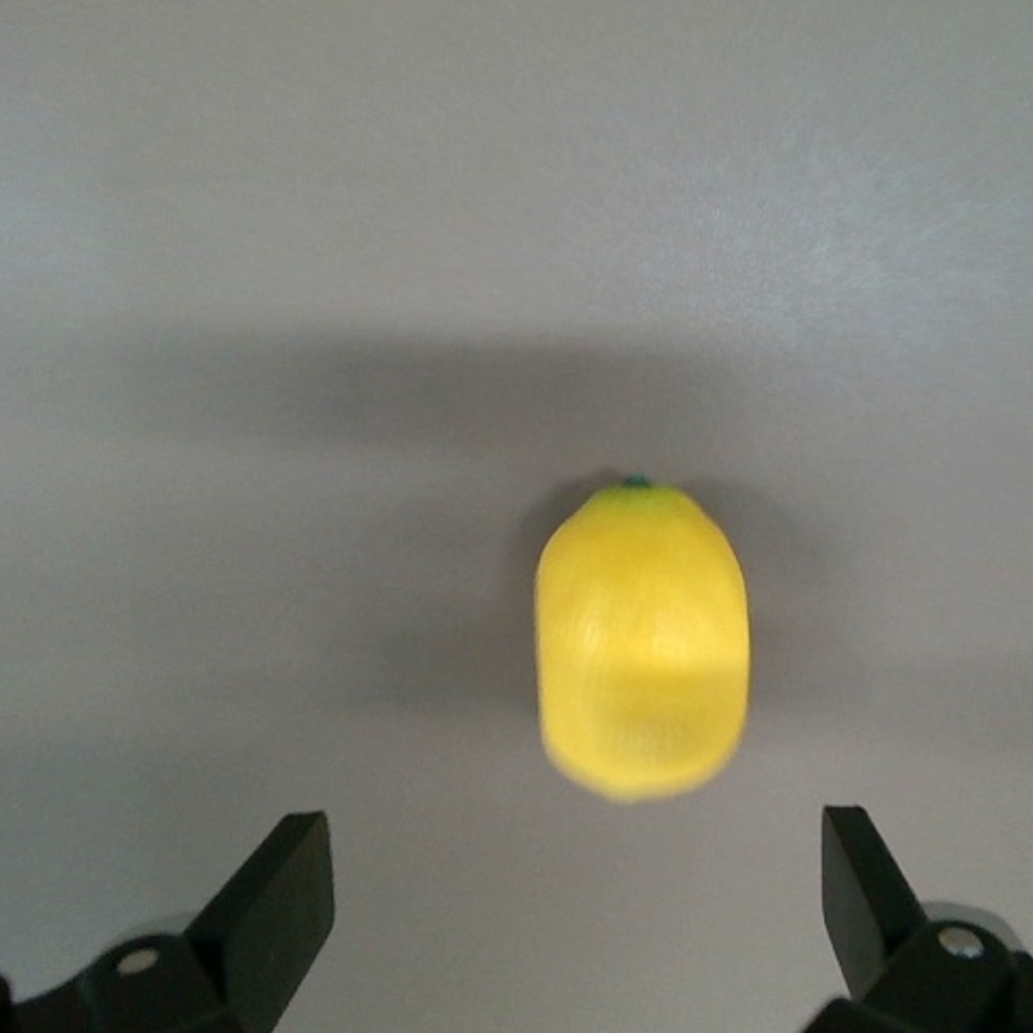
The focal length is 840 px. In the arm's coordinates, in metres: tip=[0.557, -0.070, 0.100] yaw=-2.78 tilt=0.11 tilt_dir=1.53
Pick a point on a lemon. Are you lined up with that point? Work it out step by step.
Lemon: pixel (642, 629)
Where the gripper would land: (595, 712)
Gap right in the picture ≈ 0.012 m
Gap up in the picture ≈ 0.022 m
Picture right, in the arm's axes = (cos(yaw), sin(yaw)) = (cos(-2.78), sin(-2.78)) = (-0.935, -0.354)
Picture up, in the arm's axes = (-sin(yaw), cos(yaw)) = (0.354, -0.935)
Move = gap right * picture right + gap up * picture up = 0.012 * (-0.935, -0.354) + 0.022 * (0.354, -0.935) = (-0.003, -0.025) m
Target = tip + move = (0.557, -0.070) + (-0.003, -0.025) = (0.554, -0.095) m
Length of the move = sqrt((-0.003)^2 + (-0.025)^2) = 0.025 m
Lined up (within 0.02 m)? 0.025 >= 0.02, so no
